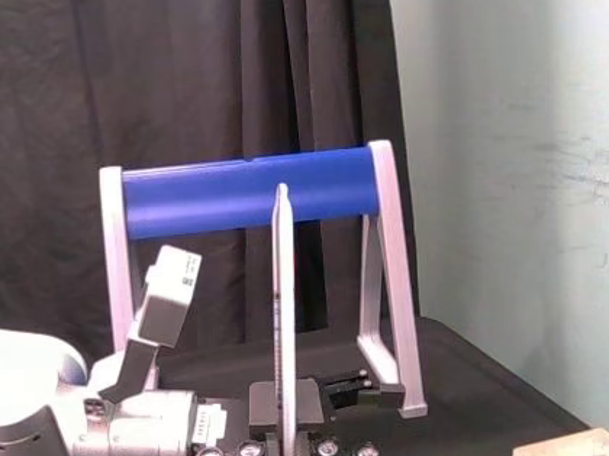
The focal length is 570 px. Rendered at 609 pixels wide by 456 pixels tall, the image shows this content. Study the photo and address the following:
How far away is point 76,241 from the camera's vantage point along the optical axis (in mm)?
1266

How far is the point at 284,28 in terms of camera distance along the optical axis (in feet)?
3.44

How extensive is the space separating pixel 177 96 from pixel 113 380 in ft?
3.04

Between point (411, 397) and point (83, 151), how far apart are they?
0.93 metres

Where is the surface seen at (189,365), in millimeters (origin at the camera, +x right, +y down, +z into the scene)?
(-149, 177, 733)

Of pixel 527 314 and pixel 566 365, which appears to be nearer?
pixel 566 365

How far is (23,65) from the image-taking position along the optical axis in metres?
1.19

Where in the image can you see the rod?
(280, 301)

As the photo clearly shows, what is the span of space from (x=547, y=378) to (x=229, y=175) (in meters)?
0.78

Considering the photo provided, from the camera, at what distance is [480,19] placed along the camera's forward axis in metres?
1.06

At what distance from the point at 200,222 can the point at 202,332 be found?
0.69m

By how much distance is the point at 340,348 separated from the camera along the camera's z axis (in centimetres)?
75.7

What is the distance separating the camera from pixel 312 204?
58.3 centimetres

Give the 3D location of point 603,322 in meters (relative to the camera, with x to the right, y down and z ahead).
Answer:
(0.451, 0.141, 0.917)

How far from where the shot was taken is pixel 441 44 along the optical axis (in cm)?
119.4

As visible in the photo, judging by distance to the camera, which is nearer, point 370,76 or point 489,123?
point 370,76

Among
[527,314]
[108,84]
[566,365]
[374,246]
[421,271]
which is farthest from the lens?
[421,271]

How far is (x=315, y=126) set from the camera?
0.94m
